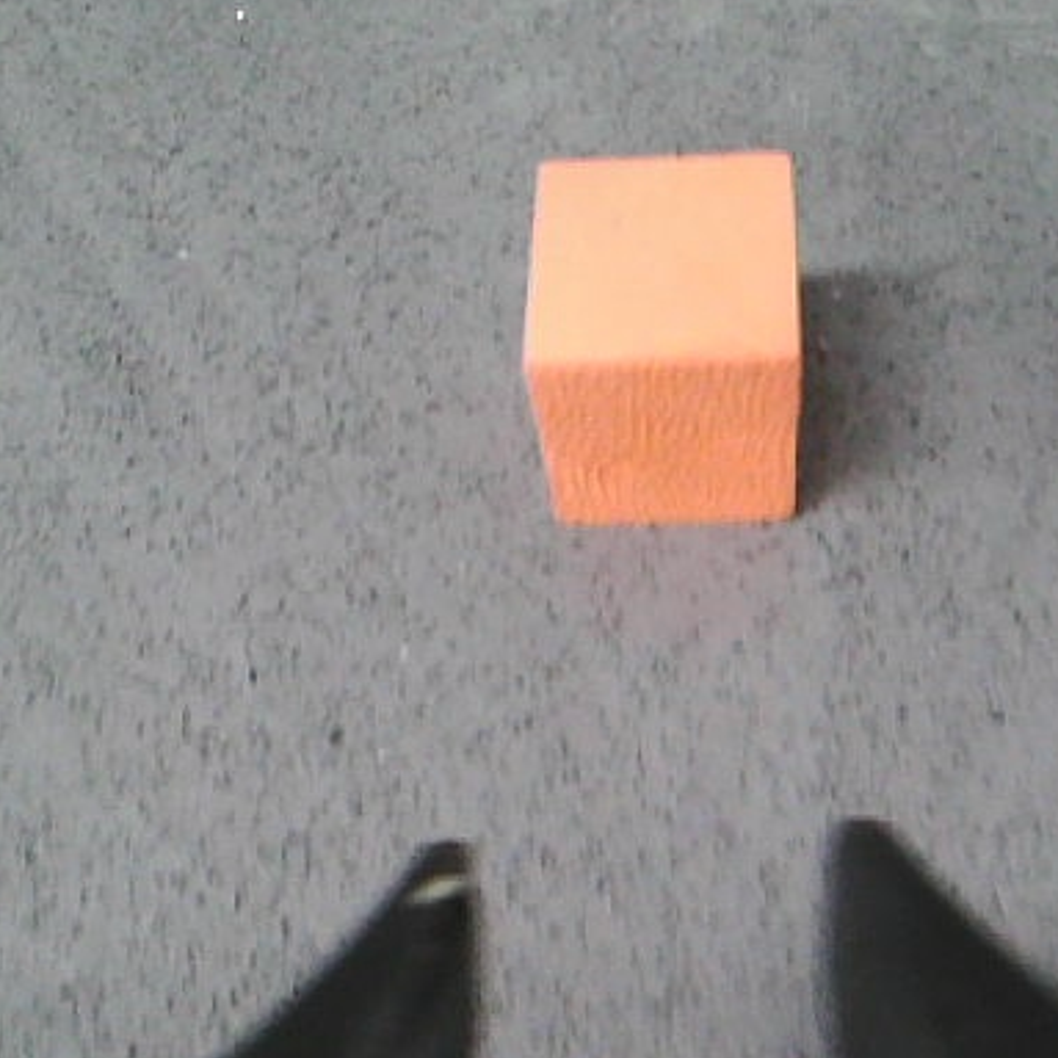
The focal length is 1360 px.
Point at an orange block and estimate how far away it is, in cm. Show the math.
Pixel: (664, 302)
Edges: (659, 157), (666, 519)
Size in the image = √((666 - 659)² + (519 - 157)²) = 362 px
True size ≈ 8.5 cm
Distance from the camera = focal length · true size / size in the image = 1360 · 8.5 / 362 = 31.9 cm
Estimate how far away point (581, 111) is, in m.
0.421
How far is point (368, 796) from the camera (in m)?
0.300
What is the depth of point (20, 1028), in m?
0.278
